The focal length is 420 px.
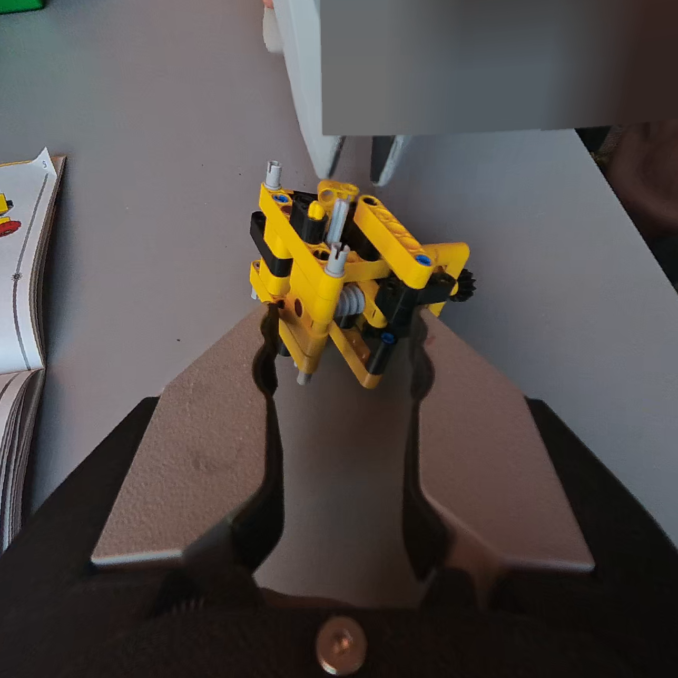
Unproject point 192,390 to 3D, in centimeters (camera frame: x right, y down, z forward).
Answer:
(-3.3, 1.1, 9.5)

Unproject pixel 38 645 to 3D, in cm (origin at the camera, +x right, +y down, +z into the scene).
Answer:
(-3.8, 3.8, 5.3)

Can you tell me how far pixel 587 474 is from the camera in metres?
0.074

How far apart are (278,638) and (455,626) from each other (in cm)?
2.1

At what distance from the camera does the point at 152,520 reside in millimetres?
68

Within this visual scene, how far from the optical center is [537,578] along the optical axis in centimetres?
5.9

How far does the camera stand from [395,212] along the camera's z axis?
0.675 ft

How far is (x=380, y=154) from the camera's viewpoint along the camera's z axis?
153 mm

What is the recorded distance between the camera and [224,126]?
0.756 ft

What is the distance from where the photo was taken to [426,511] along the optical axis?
0.069 meters

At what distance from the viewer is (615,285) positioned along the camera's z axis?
0.614ft

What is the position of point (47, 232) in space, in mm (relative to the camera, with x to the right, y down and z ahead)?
(-130, -48, 193)

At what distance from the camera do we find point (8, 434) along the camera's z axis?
0.148 metres

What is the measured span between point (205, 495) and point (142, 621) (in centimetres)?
2.0
